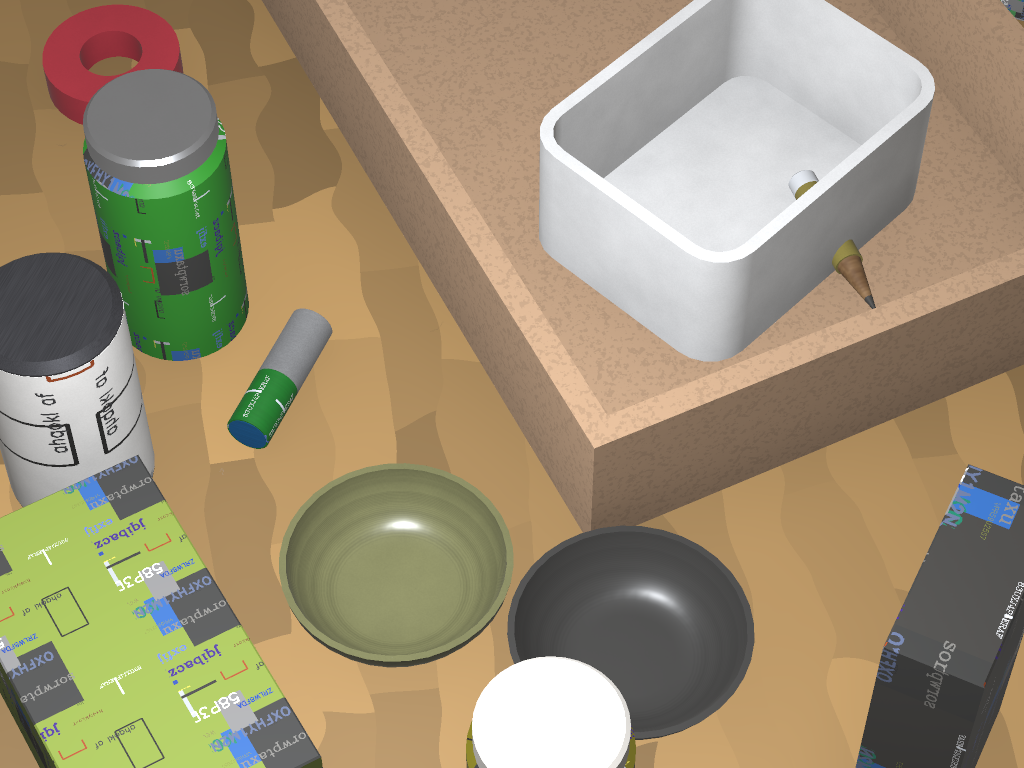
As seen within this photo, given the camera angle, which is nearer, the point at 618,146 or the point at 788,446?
the point at 788,446

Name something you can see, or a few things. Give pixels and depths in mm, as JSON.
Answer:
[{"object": "bowl", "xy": [639, 621], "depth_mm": 1088}, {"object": "jar", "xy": [166, 212], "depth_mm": 1086}]

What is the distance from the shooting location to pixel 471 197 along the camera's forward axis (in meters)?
1.235

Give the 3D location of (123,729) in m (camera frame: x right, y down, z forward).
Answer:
(-0.153, 0.136, 0.982)

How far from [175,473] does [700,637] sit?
0.830ft

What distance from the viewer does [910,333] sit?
1.106 m

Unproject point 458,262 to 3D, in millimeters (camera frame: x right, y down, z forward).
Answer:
(-25, -56, 1149)

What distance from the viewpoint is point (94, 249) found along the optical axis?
48.02 inches

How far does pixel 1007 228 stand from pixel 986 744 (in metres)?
0.287

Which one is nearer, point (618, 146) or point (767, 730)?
point (767, 730)

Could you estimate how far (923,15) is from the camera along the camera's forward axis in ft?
4.154

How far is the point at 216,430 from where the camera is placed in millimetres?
1155

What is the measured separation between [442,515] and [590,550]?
71 mm

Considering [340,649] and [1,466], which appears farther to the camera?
[1,466]

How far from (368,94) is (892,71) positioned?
25.2 centimetres

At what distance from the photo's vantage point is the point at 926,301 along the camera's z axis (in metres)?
1.104

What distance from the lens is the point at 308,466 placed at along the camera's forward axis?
1.142 metres

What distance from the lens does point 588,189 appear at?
114.8 cm
